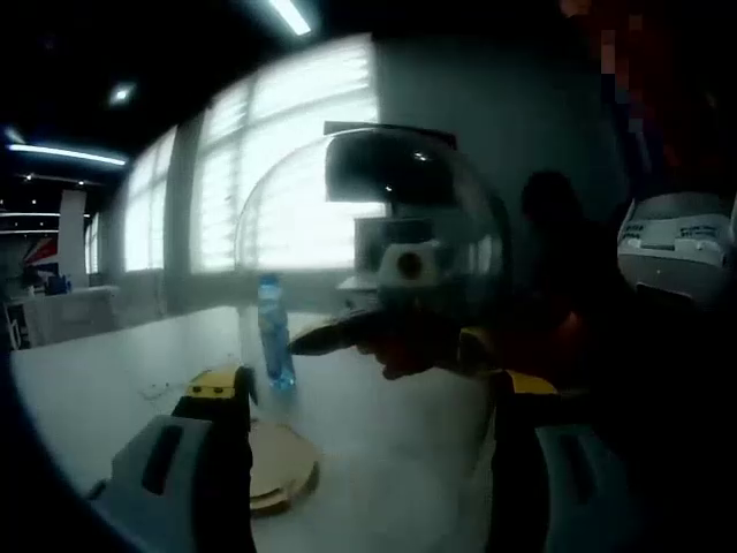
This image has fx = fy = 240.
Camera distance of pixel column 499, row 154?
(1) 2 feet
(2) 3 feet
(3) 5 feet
2
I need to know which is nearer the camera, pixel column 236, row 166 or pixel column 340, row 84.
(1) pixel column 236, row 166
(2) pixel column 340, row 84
2
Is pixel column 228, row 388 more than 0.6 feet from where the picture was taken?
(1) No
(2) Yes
1
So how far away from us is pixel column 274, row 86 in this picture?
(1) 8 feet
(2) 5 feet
2
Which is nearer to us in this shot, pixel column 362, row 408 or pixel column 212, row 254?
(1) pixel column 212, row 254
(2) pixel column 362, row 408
2
